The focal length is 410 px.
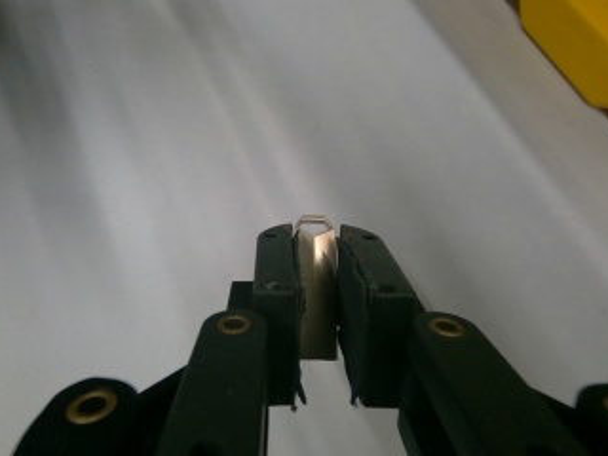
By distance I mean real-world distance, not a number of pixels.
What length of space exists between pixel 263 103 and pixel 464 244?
0.327ft

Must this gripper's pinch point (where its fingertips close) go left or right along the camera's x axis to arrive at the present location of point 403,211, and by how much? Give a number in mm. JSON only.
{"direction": "right", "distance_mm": 37}

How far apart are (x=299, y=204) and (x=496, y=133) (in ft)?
0.288

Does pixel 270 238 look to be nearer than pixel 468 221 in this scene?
Yes

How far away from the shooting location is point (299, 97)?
0.588 ft

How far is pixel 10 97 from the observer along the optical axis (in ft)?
0.574

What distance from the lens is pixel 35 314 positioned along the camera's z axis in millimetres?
141

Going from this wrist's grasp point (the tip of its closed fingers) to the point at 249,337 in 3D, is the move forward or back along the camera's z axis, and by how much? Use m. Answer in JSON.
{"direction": "back", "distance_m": 0.048}

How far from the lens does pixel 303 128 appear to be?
0.174 m

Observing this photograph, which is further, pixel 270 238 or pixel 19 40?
pixel 19 40

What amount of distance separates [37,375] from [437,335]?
13.5 cm

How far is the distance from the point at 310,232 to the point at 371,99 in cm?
10.7

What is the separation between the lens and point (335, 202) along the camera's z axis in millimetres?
162

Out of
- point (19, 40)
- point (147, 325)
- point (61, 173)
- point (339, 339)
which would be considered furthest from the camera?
point (19, 40)

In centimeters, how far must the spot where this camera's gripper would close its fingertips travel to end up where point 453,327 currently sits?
5.0

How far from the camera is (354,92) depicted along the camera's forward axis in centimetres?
18.1

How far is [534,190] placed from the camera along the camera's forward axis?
0.166m

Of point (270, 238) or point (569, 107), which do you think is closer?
point (270, 238)

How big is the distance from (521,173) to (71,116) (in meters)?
0.189

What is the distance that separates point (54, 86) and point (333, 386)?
174mm

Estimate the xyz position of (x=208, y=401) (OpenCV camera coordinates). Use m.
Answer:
(-0.012, 0.022, 0.051)

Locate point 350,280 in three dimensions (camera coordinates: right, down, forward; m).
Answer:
(0.009, 0.010, 0.083)

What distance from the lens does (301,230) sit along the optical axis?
0.303 ft

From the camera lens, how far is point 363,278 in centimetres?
7.8

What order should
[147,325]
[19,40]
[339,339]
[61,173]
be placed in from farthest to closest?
[19,40], [61,173], [147,325], [339,339]

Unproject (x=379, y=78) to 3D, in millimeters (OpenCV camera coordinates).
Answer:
(33, -66, 184)

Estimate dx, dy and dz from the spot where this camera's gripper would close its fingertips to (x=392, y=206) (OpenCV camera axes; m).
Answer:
(0.033, -0.015, 0.049)
